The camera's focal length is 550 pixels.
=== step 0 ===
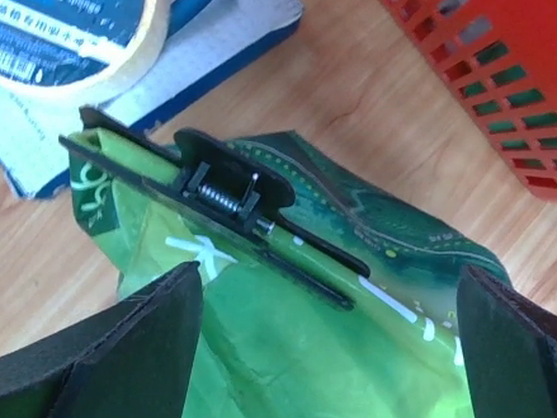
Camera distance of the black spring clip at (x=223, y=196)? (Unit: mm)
152
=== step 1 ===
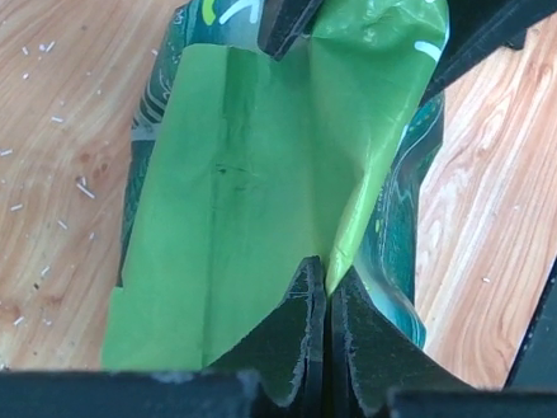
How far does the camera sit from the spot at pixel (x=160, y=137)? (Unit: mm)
176
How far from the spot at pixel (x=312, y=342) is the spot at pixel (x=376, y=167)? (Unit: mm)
47
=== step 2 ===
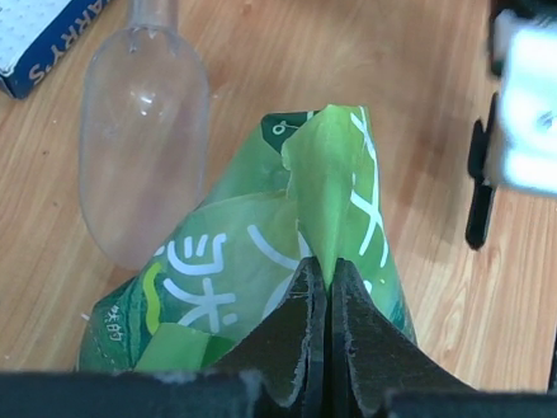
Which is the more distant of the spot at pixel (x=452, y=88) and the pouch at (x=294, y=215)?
spot at pixel (x=452, y=88)
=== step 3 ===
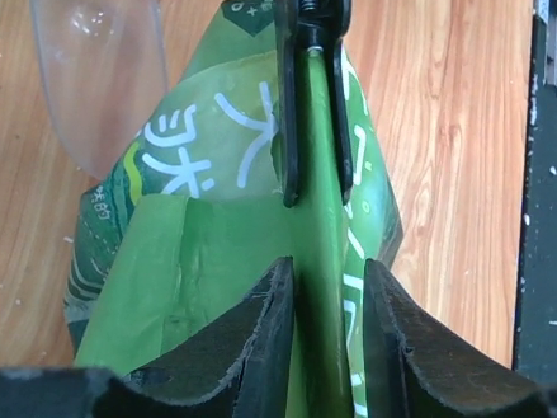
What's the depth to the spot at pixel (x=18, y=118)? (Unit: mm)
303
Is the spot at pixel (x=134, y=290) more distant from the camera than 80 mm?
yep
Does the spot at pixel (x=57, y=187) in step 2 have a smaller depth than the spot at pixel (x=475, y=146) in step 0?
yep
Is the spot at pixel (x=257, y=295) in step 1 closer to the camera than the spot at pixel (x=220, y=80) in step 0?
yep
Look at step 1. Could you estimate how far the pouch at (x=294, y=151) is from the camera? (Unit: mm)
151
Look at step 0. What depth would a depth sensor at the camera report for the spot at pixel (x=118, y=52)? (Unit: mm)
279
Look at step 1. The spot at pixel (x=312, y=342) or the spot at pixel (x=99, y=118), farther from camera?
spot at pixel (x=99, y=118)
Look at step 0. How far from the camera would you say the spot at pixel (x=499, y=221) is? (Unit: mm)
366
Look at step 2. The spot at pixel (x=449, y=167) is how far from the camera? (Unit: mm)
355
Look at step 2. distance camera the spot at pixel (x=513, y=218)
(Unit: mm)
356
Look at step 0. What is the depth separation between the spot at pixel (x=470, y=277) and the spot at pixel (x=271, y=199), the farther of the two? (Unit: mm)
22
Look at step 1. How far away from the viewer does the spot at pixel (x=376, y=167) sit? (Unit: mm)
122
